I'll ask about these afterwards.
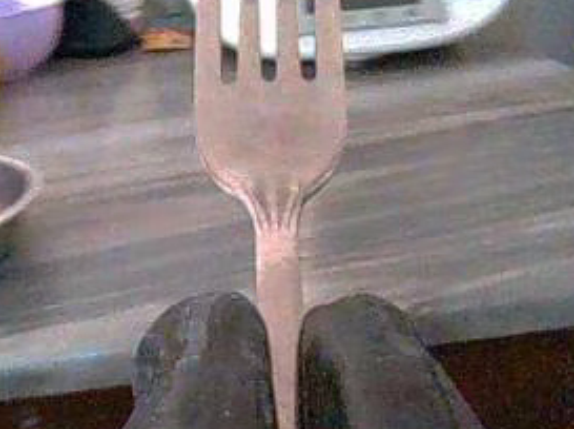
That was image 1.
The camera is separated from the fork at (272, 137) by 12.4cm.
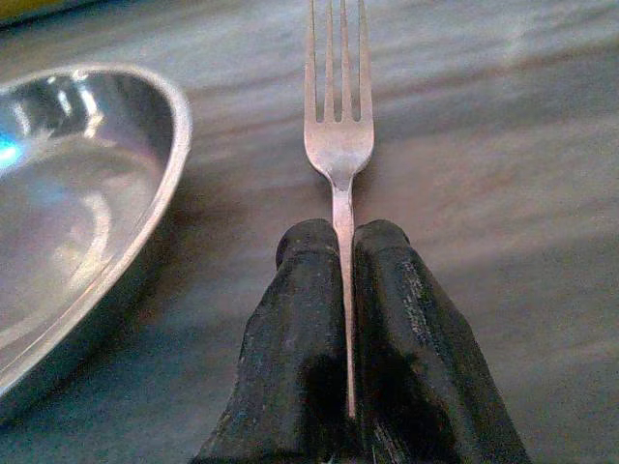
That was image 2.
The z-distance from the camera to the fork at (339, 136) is 13.3cm.
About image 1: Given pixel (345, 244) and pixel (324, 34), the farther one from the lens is pixel (345, 244).
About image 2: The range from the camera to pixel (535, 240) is 9.7cm.
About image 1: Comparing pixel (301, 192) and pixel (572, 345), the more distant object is pixel (572, 345).
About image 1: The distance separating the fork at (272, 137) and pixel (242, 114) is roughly 0.6cm.
